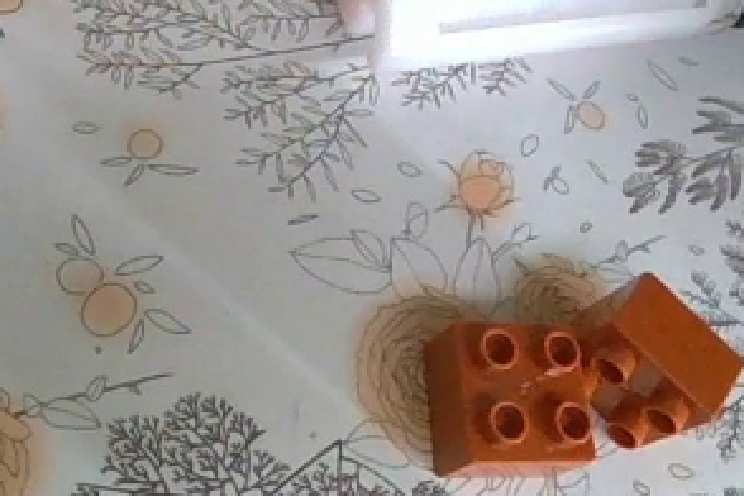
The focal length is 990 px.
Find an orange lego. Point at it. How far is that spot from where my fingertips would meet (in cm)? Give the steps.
Where the fingertips would meet: at (369, 476), depth ≈ 9.4 cm
Orange lego: at (507, 385), depth ≈ 22.1 cm
Ahead = object depth - fingertip depth = 22.1 - 9.4 = 12.7 cm
Right of the fingertips ≈ 3.3 cm
Down from the fingertips ≈ 2.6 cm
Total distance = sqrt(ahead^2 + right^2 + down^2) = sqrt(12.7^2 + 3.3^2 + 2.6^2) = 13.4 cm
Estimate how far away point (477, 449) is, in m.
0.21
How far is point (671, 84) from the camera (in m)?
0.31
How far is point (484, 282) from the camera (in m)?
0.25
